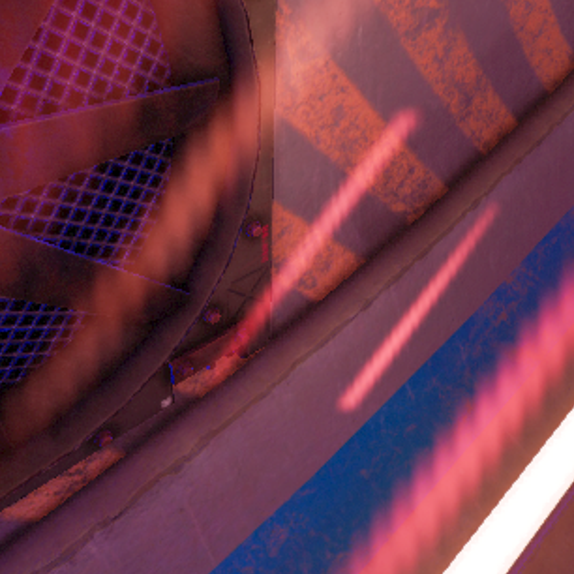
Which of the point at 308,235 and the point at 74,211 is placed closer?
the point at 74,211

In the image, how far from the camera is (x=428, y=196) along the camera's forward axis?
8778 mm

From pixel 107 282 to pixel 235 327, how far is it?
56.7 inches

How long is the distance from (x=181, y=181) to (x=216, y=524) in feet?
14.0

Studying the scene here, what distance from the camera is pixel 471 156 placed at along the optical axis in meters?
9.04

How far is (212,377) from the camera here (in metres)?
7.49

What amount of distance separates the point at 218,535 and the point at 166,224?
4050 mm

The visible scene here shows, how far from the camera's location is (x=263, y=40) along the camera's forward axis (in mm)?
4332

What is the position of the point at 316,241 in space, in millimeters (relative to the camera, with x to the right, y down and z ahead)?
(423, -602, 7791)

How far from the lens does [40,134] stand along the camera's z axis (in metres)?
4.13

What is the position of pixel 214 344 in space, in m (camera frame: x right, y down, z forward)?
(-0.64, 0.54, 5.85)

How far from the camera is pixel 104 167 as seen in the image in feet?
15.9

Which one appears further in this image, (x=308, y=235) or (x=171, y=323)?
(x=308, y=235)

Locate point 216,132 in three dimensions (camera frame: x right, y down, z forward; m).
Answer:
(-0.55, -1.29, 5.11)

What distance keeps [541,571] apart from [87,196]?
7948 millimetres

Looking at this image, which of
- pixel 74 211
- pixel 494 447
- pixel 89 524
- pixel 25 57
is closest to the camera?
pixel 25 57

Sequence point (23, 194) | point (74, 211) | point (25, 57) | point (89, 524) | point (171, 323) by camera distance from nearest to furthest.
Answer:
1. point (25, 57)
2. point (23, 194)
3. point (74, 211)
4. point (171, 323)
5. point (89, 524)

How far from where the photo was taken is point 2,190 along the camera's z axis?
412 centimetres

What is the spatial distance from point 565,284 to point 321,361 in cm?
510

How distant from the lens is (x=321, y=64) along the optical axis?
6.47 m

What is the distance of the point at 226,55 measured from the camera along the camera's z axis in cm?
465

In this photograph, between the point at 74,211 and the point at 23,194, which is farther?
the point at 74,211

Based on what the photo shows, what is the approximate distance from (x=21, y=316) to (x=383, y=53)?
15.7 ft
